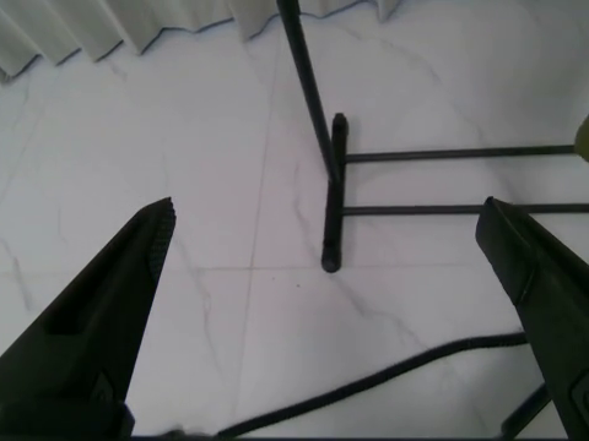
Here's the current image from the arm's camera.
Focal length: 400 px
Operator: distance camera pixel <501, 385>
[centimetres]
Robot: It's 67.9 centimetres away.
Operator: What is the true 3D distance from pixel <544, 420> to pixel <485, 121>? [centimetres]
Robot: 62.3 centimetres or so.
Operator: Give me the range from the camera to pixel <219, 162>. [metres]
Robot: About 1.030 metres from the camera.
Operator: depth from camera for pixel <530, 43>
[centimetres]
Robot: Its depth is about 98.9 centimetres.
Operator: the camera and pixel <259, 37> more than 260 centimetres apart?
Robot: no
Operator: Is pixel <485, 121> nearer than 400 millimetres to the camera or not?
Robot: no
